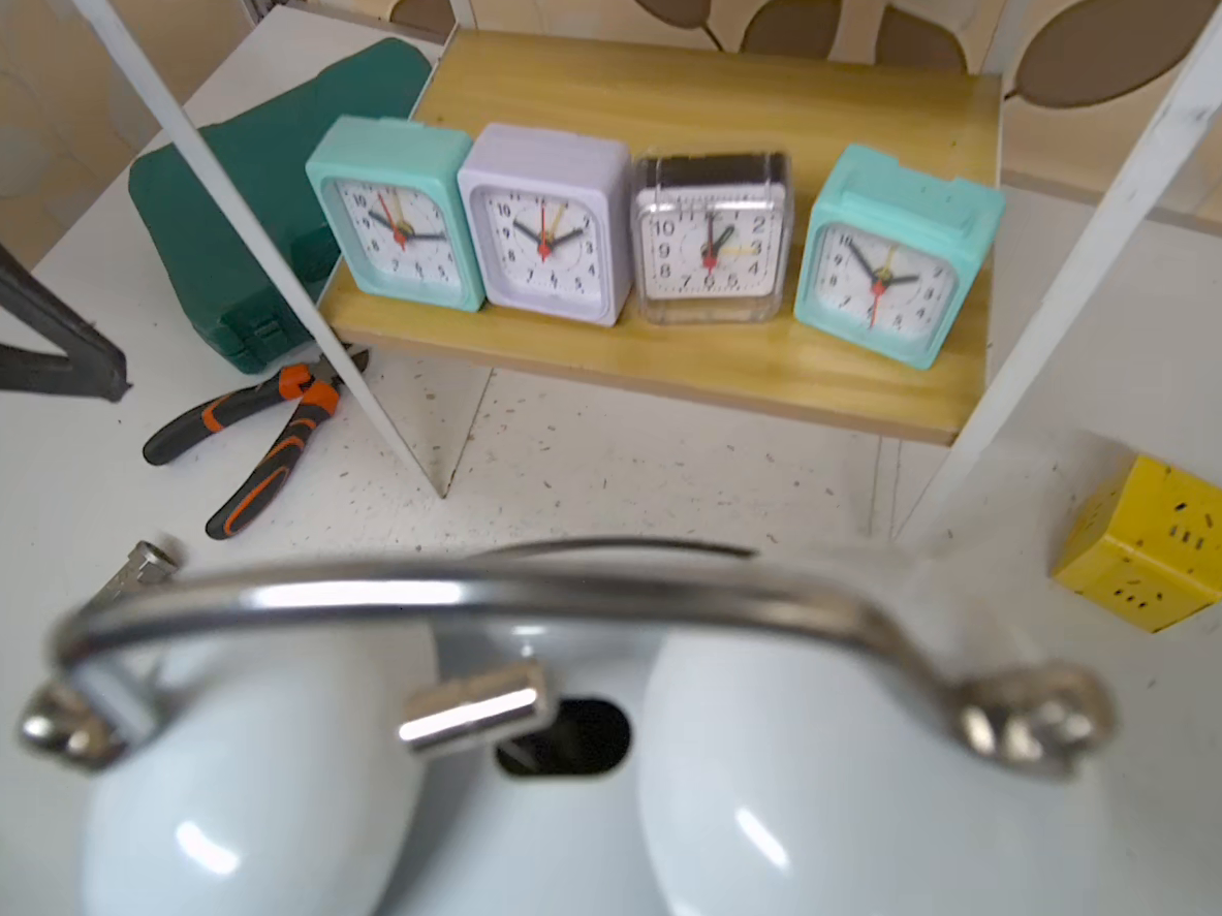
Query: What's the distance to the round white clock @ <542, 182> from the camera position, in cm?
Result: 24.6 cm
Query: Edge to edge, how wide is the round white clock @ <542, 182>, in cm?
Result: 6.1 cm
